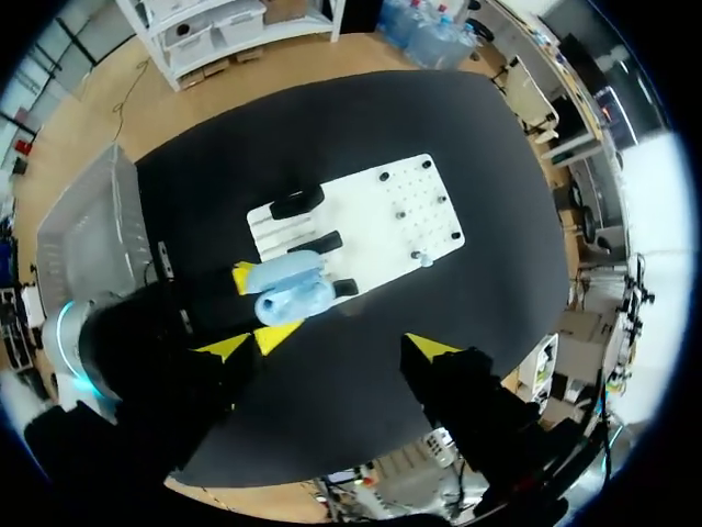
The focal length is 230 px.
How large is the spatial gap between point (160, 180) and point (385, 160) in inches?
14.10

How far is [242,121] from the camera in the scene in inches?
11.74

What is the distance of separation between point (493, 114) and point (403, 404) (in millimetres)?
634

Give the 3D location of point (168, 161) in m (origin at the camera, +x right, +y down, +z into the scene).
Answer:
(-0.272, -0.152, 0.278)

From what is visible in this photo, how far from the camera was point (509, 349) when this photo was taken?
35.7 centimetres

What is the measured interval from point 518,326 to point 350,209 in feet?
1.39

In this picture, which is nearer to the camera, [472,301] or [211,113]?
[472,301]

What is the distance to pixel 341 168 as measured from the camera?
0.32m

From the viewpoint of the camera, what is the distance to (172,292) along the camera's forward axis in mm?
274

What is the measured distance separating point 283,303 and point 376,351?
0.23 meters

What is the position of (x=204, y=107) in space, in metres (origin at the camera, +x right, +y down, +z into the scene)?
(-0.782, -0.881, 0.992)

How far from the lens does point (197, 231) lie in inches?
11.21

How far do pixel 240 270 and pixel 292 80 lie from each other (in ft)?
4.66

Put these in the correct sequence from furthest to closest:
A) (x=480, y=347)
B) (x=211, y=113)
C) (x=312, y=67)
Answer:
(x=312, y=67)
(x=211, y=113)
(x=480, y=347)

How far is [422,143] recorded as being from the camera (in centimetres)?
33.7

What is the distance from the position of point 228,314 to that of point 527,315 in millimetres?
567

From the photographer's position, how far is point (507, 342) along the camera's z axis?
35.5 cm

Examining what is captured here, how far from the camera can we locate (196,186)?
0.938ft

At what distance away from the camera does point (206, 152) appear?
0.29 metres

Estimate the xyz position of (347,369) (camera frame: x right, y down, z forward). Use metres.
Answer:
(0.015, 0.164, 0.308)

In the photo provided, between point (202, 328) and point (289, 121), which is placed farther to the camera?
point (289, 121)

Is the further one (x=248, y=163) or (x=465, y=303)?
(x=465, y=303)

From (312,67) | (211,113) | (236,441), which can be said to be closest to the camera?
(236,441)
